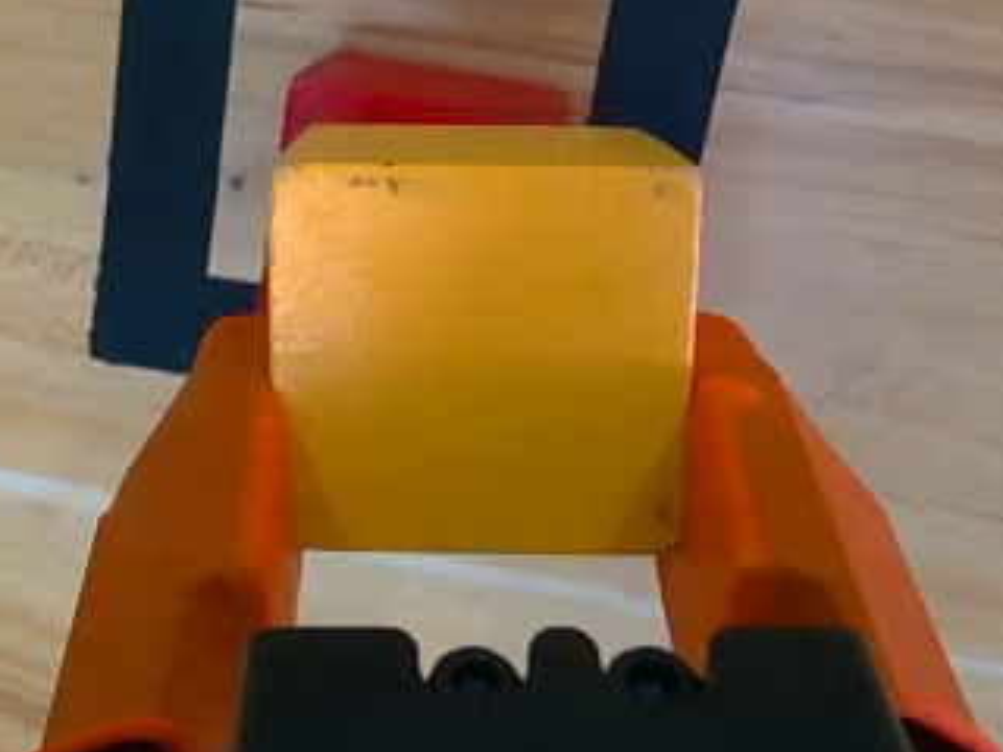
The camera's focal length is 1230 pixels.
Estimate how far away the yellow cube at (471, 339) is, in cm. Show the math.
True span ~ 4.0 cm
Opposite edges: (271, 339), (691, 339)
Span in pixels = 691 - 271 = 420 px
Depth = focal length * true span / span in pixels = 1230 * 4.0 / 420 = 11.7 cm
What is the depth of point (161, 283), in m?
0.224
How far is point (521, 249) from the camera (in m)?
0.117
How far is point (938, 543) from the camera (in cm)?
22.2
